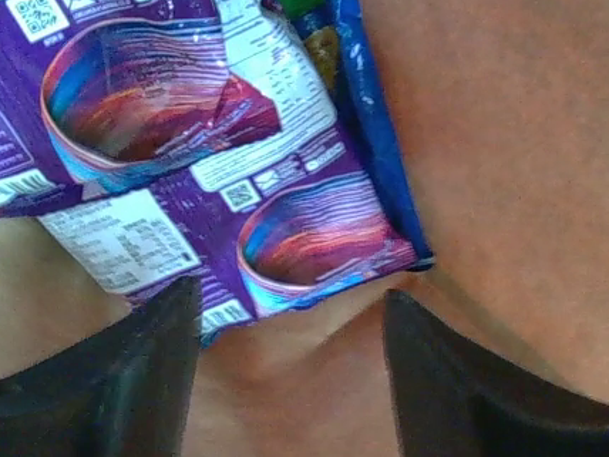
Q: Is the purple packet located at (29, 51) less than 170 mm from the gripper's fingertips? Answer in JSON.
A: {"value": true}
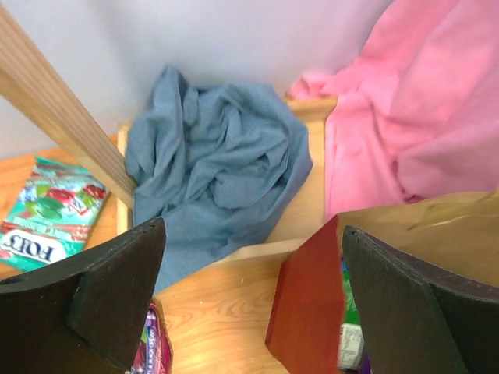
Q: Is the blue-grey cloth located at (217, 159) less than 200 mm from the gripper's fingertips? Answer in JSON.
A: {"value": false}
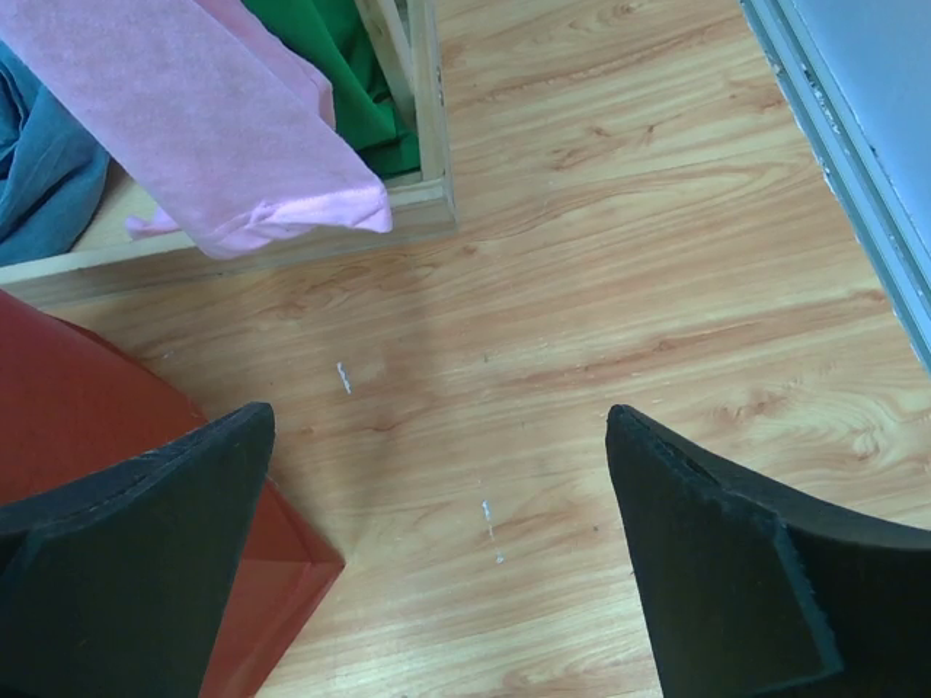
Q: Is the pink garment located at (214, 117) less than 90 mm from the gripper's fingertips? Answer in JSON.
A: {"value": false}
